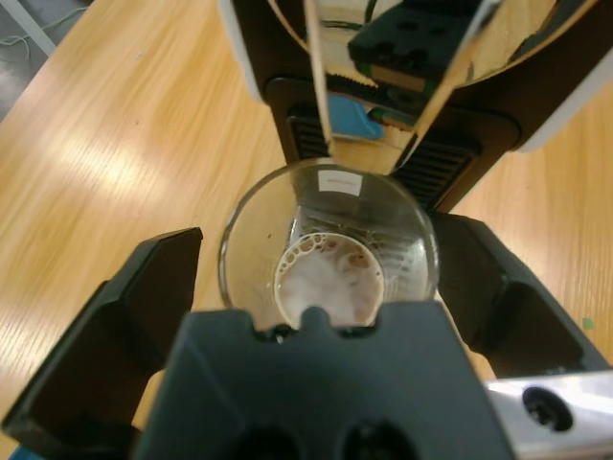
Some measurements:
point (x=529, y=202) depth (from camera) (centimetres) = 21
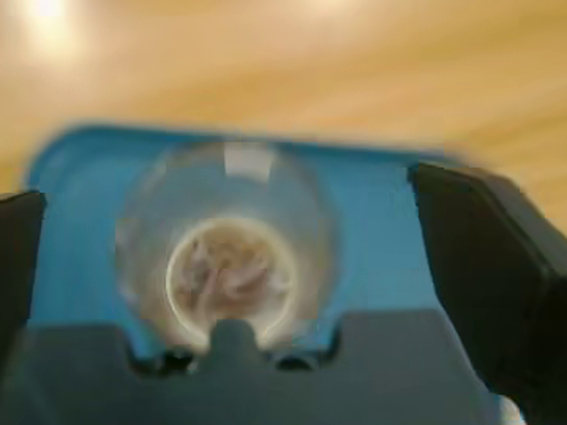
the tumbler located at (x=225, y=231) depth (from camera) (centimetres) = 24
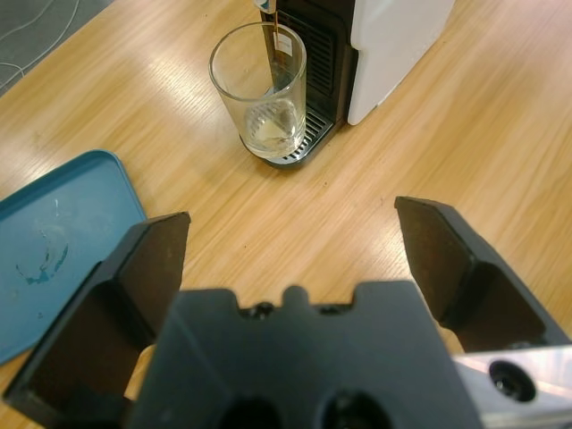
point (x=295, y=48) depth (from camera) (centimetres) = 20
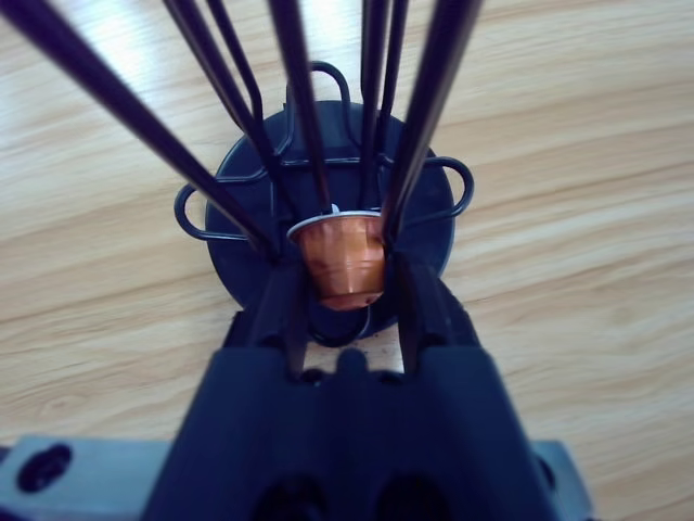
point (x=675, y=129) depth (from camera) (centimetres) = 15
